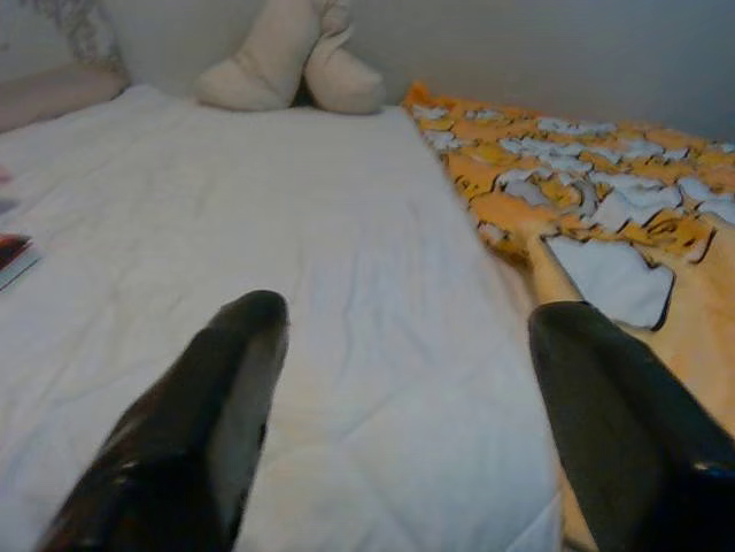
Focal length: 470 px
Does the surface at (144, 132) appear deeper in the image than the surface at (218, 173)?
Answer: yes
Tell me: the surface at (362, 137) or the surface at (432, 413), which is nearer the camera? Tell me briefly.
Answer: Should be the surface at (432, 413).
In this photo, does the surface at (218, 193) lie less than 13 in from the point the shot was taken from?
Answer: no
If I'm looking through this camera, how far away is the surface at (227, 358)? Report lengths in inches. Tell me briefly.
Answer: 2.8 in from the camera.
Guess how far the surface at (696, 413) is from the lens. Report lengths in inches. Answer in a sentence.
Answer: It's 2.5 in away.
